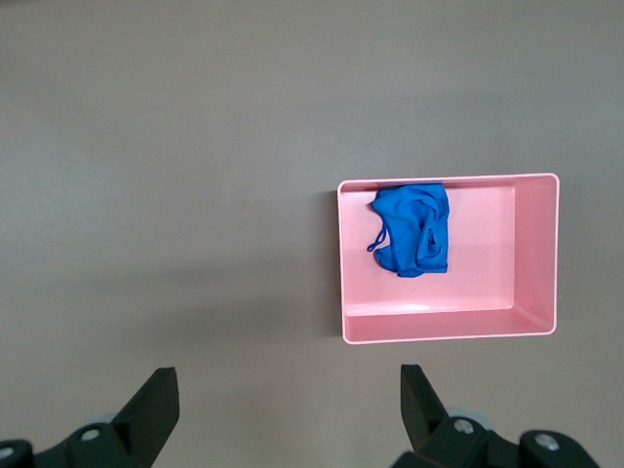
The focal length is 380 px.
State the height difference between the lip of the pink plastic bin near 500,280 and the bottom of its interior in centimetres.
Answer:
8.9 cm
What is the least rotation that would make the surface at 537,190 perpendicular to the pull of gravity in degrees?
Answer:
84°
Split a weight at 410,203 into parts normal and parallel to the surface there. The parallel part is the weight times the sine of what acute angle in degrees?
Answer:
20°
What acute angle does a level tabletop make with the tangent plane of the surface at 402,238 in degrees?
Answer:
16°
